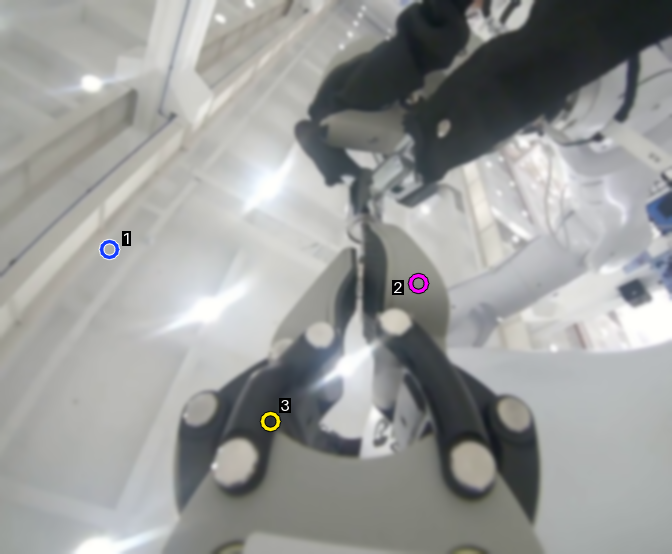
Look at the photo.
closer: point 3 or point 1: Point 3
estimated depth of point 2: 0.11 m
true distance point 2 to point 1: 3.91 m
